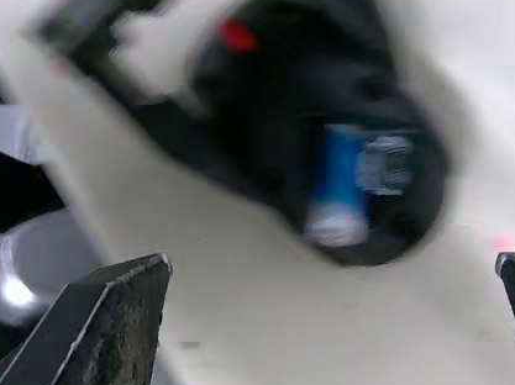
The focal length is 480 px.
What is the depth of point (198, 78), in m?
0.170
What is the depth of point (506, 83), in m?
0.152
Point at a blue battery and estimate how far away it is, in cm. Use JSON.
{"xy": [337, 223], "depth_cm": 14.7}
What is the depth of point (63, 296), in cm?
7.0
